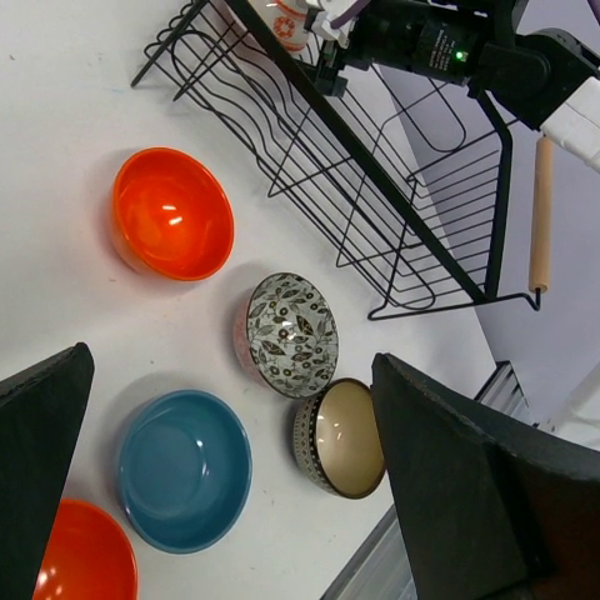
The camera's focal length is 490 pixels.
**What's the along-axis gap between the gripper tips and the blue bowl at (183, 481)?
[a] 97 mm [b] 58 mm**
b

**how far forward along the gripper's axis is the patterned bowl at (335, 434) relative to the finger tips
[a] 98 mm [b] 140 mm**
b

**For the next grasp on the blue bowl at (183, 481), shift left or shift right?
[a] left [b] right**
a

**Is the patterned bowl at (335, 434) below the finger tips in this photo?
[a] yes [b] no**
a

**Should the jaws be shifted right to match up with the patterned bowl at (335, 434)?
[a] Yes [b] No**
a

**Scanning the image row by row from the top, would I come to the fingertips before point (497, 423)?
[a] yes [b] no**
a

